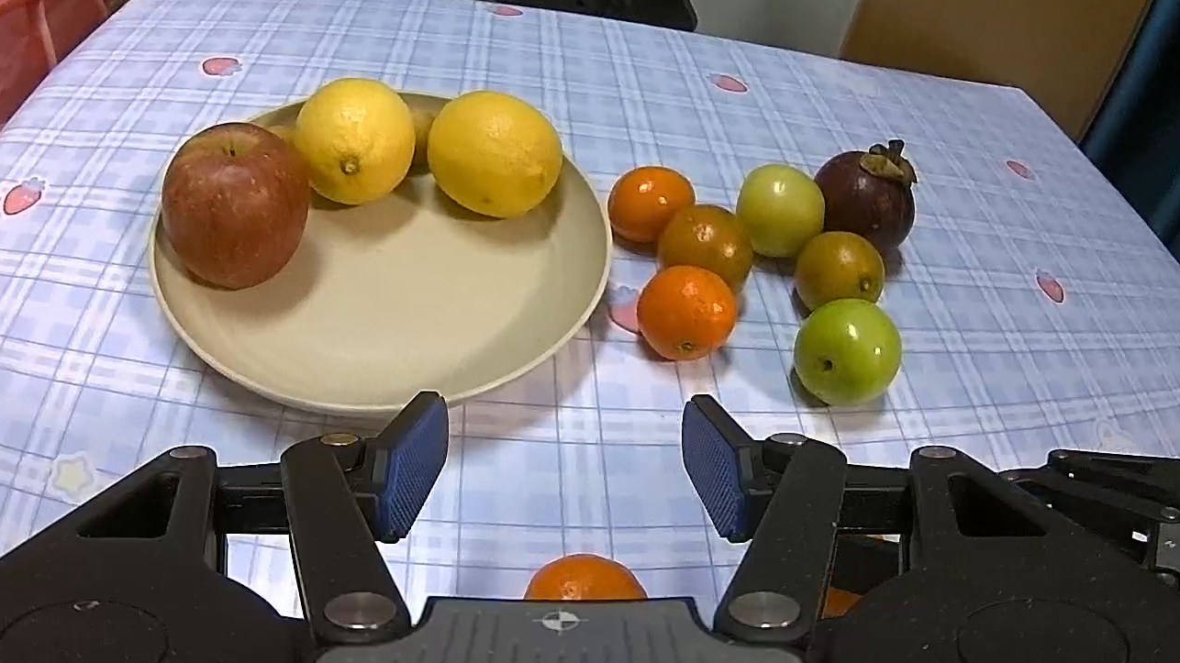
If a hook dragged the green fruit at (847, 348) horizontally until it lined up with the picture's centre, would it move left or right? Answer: left
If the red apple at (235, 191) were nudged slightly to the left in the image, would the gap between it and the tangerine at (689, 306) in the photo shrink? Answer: no
